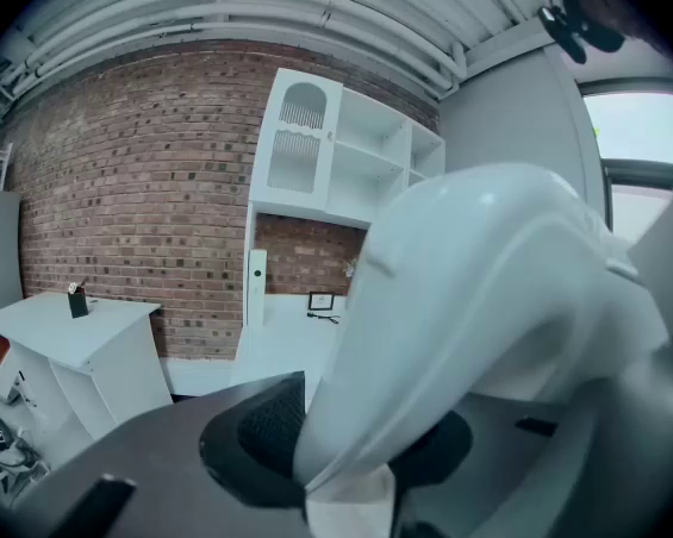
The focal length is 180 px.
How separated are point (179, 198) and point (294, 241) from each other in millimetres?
714

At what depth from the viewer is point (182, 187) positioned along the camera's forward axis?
778mm

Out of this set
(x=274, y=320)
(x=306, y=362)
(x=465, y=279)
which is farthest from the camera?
(x=274, y=320)

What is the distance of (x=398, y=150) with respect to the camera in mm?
912

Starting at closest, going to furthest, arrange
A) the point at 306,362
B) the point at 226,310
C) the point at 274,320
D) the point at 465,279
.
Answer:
1. the point at 465,279
2. the point at 306,362
3. the point at 274,320
4. the point at 226,310

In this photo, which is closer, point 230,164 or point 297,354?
point 297,354

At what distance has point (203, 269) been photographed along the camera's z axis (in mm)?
882

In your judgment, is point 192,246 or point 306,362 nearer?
point 306,362

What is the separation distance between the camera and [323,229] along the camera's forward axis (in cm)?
109.2

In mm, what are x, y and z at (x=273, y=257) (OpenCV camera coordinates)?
(-367, -69, 1016)

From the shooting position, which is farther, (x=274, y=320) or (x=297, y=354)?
(x=274, y=320)

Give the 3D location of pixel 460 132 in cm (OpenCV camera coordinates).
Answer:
(99.4, -112.2, 111.1)

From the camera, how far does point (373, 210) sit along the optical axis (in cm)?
110.9

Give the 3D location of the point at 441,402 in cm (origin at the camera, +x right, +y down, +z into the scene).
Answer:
(3.2, 3.9, 4.1)

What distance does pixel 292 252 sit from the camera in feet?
3.445

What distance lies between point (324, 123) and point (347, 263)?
0.799 meters

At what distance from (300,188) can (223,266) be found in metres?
0.622

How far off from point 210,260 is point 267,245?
0.338 meters

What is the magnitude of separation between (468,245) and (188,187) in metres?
1.218

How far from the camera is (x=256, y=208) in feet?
2.515

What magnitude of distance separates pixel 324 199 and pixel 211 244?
67.7cm

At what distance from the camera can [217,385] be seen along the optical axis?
932 millimetres

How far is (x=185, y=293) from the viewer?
2.806 feet
